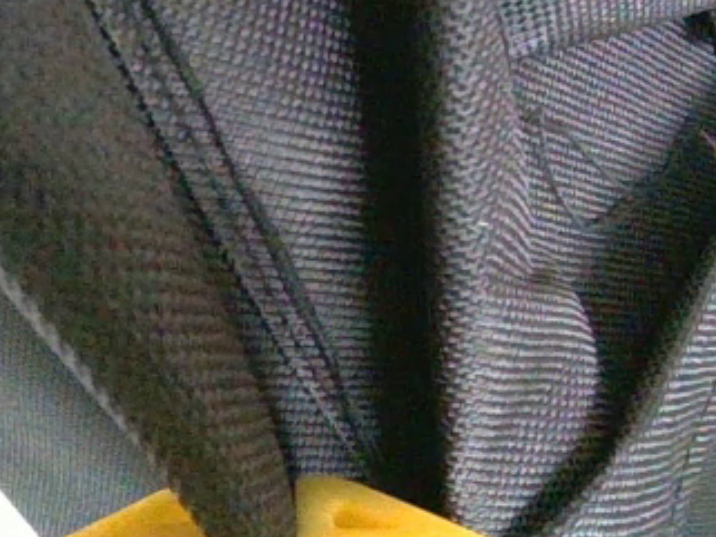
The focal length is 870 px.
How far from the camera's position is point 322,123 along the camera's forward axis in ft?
0.282

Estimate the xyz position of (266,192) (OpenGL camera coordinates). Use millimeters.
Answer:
(-9, 7, -81)

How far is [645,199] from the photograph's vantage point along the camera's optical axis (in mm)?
133

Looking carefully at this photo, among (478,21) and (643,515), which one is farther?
(643,515)

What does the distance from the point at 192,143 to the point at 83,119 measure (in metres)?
0.015

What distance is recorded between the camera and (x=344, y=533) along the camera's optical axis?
0.258 ft

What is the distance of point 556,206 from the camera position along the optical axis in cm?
11.9

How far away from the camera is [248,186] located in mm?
80

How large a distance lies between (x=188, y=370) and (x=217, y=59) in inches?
1.10

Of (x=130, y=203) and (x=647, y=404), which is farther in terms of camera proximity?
(x=647, y=404)

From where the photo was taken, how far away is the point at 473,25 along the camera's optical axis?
85mm

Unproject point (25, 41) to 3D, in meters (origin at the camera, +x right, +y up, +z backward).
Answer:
(-0.023, 0.016, -0.057)

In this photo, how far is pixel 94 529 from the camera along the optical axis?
0.077 metres

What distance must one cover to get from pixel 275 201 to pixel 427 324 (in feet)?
0.074

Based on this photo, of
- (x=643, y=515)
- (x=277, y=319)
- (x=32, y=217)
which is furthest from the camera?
(x=643, y=515)

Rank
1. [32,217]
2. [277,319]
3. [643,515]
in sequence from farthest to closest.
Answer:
[643,515], [277,319], [32,217]

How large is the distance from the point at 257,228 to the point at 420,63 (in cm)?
2.3

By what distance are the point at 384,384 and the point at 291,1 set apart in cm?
4.1

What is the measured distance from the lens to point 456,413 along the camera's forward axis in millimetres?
93

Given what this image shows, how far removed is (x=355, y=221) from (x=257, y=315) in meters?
0.015

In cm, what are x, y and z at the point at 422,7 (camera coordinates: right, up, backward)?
(0.6, 2.5, -8.4)

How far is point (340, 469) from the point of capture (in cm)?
9.2
